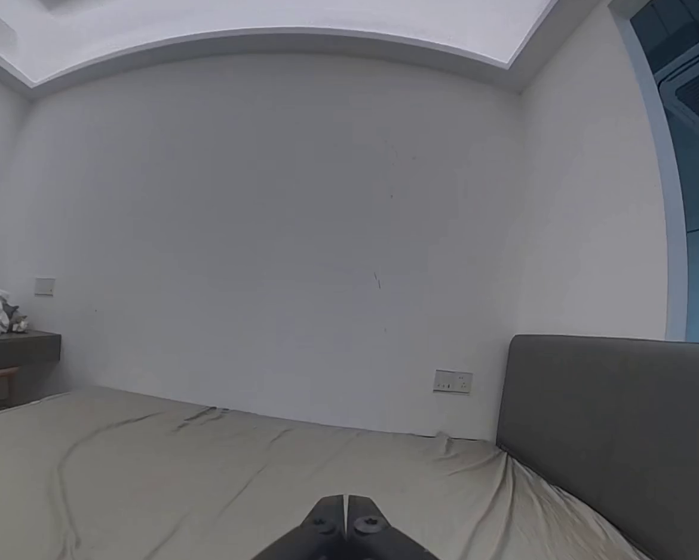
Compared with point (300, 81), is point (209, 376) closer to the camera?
Yes

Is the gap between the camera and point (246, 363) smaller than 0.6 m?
No

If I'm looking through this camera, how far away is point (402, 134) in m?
1.54 m

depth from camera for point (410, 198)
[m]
1.50 m

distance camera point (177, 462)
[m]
0.76 m

